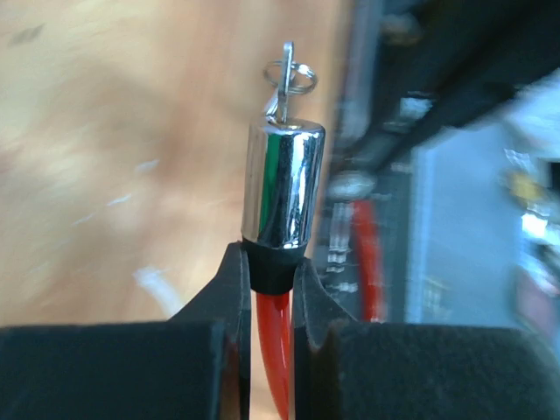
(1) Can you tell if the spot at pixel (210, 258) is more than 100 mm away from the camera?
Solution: Yes.
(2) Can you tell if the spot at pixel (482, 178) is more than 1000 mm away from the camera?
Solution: No.
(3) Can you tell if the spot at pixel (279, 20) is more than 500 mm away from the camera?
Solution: No.
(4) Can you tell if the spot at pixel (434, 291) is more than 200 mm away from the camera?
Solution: Yes.
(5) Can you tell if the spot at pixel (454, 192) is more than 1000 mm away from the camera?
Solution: No.
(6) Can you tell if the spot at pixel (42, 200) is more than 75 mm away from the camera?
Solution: Yes.
